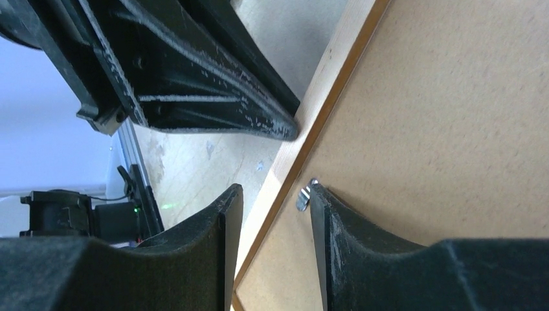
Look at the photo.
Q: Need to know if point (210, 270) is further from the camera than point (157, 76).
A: No
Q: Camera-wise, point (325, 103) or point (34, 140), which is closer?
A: Point (325, 103)
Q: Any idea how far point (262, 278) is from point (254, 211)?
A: Roughly 2.0 inches
